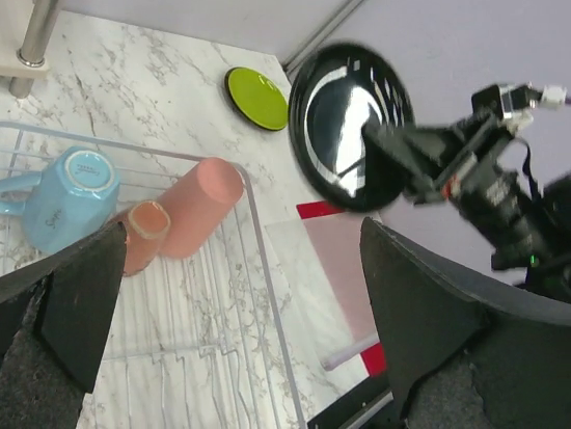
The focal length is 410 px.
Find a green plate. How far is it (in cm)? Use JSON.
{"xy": [257, 99], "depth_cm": 83.3}
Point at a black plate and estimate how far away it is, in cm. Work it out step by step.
Pixel: (346, 86)
Edges: (350, 44), (350, 210)
Apparent span = 210 − 44 = 166 px
True span ≈ 14.1 cm
Depth = focal length × true span / apparent span = 410 × 14.1 / 166 = 34.8 cm
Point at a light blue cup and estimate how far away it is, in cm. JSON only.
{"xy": [71, 200], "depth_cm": 37.2}
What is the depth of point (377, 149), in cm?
36.2
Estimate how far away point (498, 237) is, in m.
0.374
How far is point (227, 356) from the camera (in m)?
0.523
